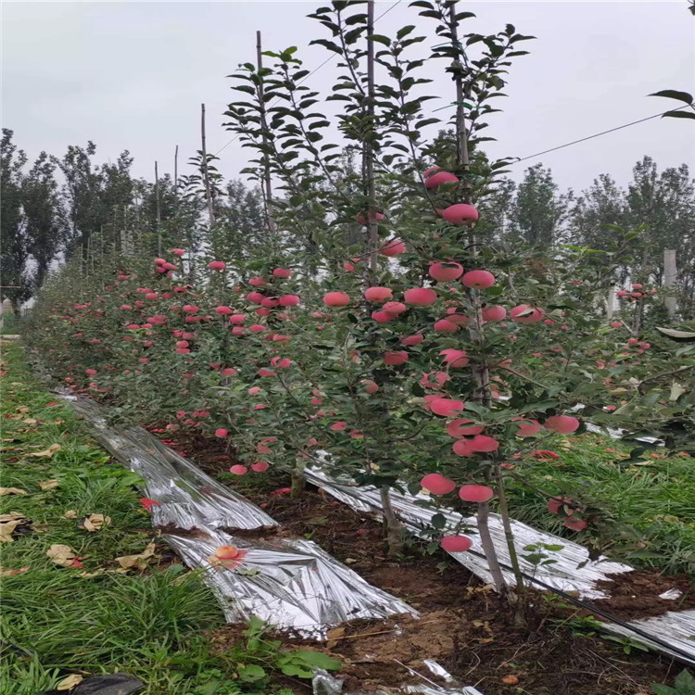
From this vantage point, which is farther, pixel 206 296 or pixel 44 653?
pixel 206 296

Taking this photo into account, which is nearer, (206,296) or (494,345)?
(494,345)

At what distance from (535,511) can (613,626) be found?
112 cm

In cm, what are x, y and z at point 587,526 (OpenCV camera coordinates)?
(75, 56, 183)

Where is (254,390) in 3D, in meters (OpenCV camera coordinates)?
(-0.45, 0.21, 2.79)

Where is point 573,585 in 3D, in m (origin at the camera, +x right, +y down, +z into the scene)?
(0.90, 0.94, 2.31)

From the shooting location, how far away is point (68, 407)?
18.1ft

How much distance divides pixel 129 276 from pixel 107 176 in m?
21.2

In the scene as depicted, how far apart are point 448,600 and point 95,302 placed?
6.50m

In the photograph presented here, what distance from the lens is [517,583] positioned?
2.04m

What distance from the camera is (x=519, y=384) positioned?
6.55 feet

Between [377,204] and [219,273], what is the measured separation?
2445 mm

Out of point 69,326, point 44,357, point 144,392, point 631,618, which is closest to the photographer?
point 631,618

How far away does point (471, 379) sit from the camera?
1895mm

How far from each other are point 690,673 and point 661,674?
0.27 ft

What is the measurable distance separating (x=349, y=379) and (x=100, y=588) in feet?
3.87

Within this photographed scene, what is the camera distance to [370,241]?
249cm

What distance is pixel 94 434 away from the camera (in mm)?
4504

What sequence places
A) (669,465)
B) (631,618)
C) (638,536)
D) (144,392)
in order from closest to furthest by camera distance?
(638,536), (631,618), (669,465), (144,392)

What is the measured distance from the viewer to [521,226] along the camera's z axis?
1753cm

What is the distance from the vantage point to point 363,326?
7.73ft

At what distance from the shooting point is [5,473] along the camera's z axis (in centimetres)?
325

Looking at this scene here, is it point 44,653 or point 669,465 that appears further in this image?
point 669,465
